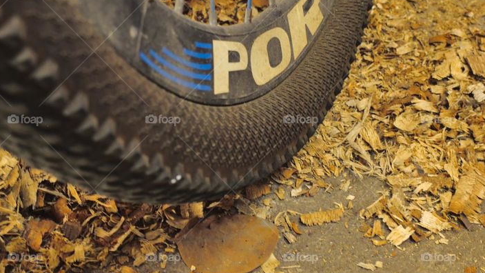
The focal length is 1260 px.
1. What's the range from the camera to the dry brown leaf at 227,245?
75.0 centimeters, roughly.
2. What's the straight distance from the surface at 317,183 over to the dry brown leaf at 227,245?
Roughly 7.6 centimeters in a straight line.
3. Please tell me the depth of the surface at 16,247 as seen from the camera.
That's 73.5 centimeters.
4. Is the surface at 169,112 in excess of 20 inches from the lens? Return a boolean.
True
